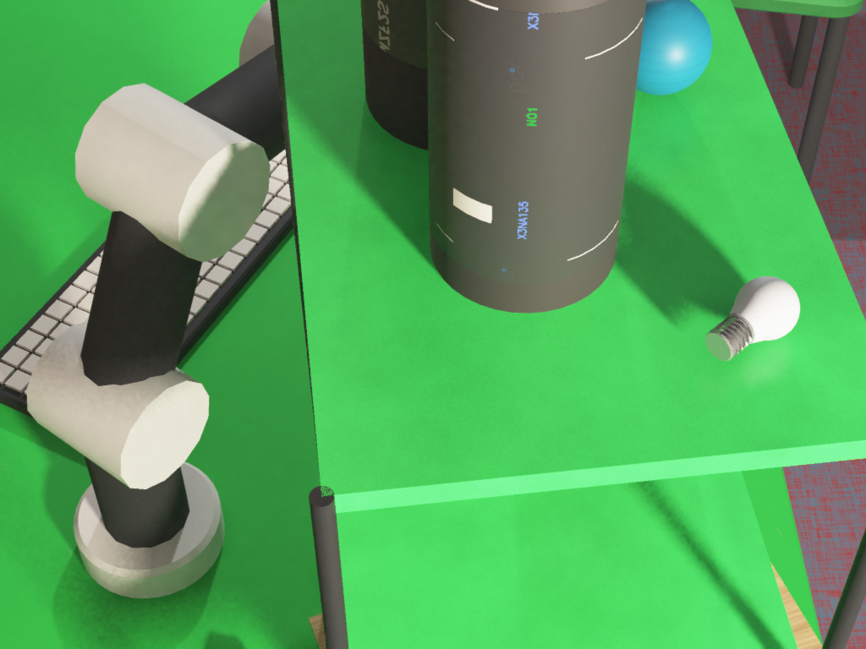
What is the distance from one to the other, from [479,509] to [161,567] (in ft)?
1.434

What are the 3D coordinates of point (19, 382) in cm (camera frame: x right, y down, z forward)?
(-32.7, 4.6, 120.1)

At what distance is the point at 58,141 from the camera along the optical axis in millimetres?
1418

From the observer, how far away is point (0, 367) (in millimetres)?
1211

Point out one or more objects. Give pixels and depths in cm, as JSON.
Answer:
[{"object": "bulb", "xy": [755, 317], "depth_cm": 50.6}]

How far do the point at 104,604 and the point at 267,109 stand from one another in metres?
0.379

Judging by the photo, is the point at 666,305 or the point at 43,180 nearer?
the point at 666,305

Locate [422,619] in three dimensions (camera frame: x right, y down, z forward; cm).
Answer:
(-0.5, 12.7, 65.4)

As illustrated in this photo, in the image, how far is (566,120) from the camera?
46.7cm

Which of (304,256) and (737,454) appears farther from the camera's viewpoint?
(304,256)

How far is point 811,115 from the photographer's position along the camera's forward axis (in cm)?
224.7

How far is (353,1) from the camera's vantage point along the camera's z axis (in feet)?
2.141

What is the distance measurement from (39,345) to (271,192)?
25.0 centimetres

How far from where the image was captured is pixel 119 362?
955 mm

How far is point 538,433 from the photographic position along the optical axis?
0.496m

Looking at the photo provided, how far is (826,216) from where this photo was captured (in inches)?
97.00

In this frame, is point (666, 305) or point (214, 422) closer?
point (666, 305)
